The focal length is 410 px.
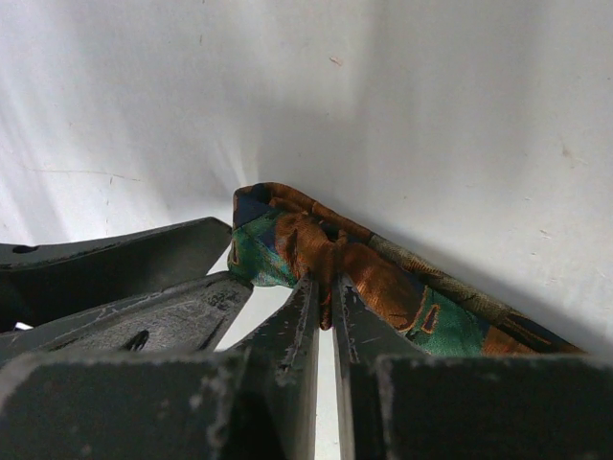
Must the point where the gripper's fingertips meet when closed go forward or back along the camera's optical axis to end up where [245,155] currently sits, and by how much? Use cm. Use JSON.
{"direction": "forward", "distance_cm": 2.1}

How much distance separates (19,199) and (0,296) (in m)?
0.20

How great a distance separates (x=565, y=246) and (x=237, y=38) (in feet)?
0.42

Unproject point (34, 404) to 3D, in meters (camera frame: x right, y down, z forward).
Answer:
(-0.021, 0.014, 0.033)

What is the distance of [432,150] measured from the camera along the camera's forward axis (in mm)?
124

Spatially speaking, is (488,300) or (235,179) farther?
(235,179)

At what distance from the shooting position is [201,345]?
0.14 m

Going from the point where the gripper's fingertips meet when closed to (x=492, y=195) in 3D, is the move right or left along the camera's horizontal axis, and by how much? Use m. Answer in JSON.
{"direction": "right", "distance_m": 0.048}

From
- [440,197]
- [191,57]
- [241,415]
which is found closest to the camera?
[241,415]

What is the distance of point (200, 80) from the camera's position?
0.546 feet

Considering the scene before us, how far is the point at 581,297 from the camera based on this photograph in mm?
116

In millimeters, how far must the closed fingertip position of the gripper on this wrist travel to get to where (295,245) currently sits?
19

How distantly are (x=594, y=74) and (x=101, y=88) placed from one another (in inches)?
8.11

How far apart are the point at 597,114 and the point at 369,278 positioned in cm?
7.9

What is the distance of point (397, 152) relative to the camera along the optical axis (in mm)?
130

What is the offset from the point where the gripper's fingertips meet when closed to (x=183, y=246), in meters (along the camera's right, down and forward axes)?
(-0.058, -0.011, 0.026)

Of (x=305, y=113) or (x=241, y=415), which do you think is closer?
(x=241, y=415)

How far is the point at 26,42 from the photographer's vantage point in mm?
227

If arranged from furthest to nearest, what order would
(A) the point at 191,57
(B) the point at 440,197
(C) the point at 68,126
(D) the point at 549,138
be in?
(C) the point at 68,126
(A) the point at 191,57
(B) the point at 440,197
(D) the point at 549,138

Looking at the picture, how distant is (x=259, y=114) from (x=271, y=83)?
1.4 cm

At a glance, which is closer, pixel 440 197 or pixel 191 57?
pixel 440 197

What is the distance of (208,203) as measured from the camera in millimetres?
197

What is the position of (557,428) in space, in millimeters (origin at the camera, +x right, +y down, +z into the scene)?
(18, 15, 29)

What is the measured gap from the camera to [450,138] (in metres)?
0.12

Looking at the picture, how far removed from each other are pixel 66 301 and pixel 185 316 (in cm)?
6.4

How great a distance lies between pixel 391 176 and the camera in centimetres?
13.5

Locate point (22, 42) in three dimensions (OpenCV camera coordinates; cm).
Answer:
(-15.4, -10.2, 22.9)
